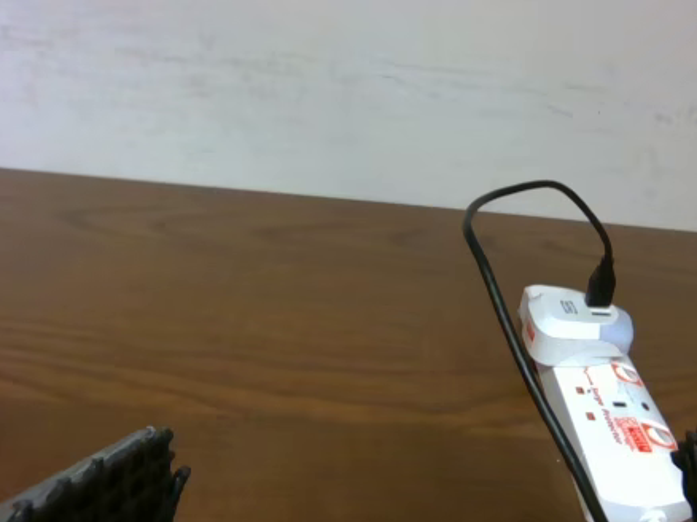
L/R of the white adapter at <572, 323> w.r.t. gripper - Right.
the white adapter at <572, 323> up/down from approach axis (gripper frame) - Down 10 centimeters.
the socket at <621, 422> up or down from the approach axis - Down.
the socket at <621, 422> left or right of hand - Right.
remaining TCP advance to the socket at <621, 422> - 18 centimeters.
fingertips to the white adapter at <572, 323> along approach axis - 23 centimeters.
